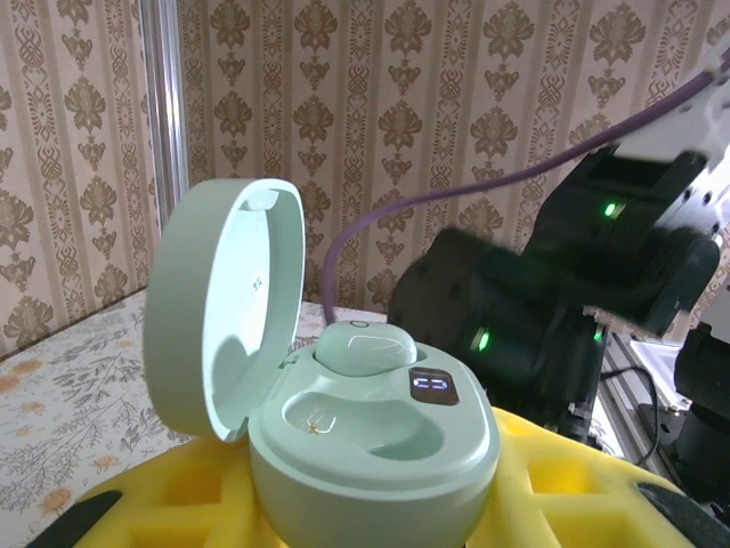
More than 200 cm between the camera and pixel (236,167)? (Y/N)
N
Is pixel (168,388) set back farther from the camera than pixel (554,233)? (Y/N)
N
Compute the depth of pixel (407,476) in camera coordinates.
6.3 cm
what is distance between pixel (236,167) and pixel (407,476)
77.5 cm
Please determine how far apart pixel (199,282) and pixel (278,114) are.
71.7 cm
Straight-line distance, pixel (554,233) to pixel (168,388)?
23.1 cm
